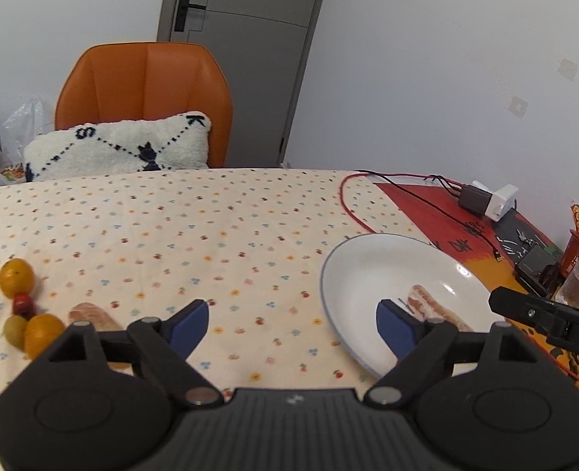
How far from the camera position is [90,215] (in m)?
0.32

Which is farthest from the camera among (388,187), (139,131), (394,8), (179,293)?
(394,8)

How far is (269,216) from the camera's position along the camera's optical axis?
39.8cm

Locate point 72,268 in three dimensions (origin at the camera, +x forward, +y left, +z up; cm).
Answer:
(25.3, 21.4, -3.4)

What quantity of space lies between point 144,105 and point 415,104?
91.8cm

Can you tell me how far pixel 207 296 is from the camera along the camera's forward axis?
274 millimetres

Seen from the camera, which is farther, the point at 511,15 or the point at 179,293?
the point at 511,15

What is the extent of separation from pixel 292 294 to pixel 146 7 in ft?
5.54

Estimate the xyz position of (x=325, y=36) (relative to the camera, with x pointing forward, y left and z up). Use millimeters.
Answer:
(1485, -199, 1107)

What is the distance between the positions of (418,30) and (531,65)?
50.2 cm

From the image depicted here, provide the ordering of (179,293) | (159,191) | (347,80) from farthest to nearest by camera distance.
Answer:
(347,80), (159,191), (179,293)

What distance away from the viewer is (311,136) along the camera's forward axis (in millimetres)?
1744

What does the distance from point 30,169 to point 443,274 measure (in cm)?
80.0

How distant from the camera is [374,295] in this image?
310mm

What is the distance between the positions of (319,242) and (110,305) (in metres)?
0.24

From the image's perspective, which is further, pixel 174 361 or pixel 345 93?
pixel 345 93

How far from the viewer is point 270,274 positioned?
314 mm

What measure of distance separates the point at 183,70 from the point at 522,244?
93.0cm

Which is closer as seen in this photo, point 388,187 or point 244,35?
point 388,187

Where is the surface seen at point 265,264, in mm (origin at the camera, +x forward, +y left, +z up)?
(326, 25, -30)

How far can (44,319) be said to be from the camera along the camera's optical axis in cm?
16.7

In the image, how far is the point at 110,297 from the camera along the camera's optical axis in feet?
0.80

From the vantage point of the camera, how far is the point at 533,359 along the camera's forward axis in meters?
0.07
